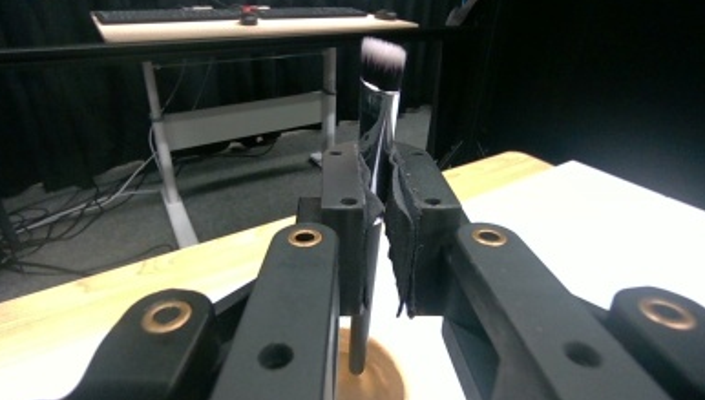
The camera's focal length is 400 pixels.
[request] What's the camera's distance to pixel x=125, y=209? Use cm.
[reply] 168.1 cm
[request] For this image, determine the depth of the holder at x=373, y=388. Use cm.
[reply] 19.6 cm
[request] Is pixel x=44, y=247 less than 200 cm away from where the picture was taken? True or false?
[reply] True
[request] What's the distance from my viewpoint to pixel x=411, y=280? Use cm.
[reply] 9.0 cm
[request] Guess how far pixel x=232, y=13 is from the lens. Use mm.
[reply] 1369 mm
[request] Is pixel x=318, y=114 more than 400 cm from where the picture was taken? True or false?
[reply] False
